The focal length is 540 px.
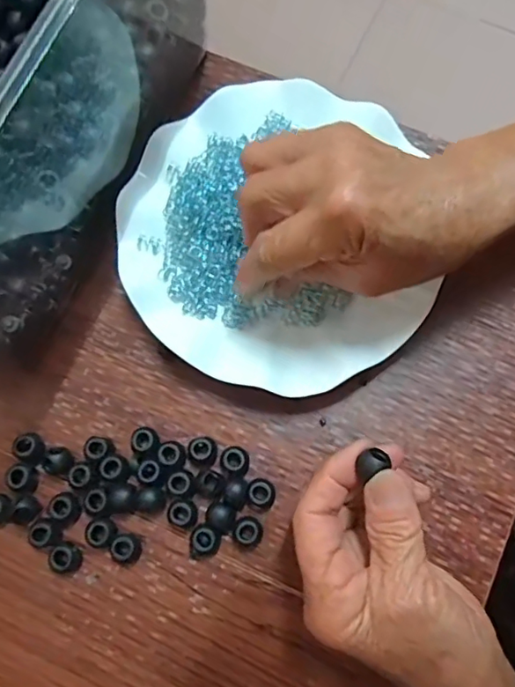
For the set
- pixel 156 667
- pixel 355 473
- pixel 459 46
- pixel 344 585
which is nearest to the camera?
pixel 344 585

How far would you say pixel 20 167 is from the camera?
0.30m

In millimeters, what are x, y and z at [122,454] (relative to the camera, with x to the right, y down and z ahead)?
(-73, 61, 293)

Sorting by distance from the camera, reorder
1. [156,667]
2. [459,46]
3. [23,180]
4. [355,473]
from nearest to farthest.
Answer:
1. [355,473]
2. [156,667]
3. [23,180]
4. [459,46]

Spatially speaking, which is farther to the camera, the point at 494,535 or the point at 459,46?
the point at 459,46

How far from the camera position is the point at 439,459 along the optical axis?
29.0 centimetres

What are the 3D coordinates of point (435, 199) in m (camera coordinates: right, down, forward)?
(0.077, -0.062, 0.231)

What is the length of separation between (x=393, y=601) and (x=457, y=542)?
87 millimetres

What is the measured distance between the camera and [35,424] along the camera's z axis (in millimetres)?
304

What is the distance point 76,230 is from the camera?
297 millimetres

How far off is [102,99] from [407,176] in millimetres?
170

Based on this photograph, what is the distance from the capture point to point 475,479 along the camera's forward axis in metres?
0.29

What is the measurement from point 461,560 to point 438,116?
1148 mm

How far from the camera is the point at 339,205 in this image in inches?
8.39

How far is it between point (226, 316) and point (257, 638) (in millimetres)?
170

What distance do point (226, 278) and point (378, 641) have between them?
0.645 ft

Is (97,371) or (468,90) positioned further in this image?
(468,90)

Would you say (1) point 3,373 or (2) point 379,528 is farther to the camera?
(1) point 3,373

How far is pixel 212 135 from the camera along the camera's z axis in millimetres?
330

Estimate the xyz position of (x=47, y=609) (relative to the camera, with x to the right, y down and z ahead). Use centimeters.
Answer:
(-10.9, 13.8, 27.7)

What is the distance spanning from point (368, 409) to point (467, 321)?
0.258 ft

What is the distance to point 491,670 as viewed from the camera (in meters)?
0.21

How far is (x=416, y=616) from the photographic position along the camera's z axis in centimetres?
20.7
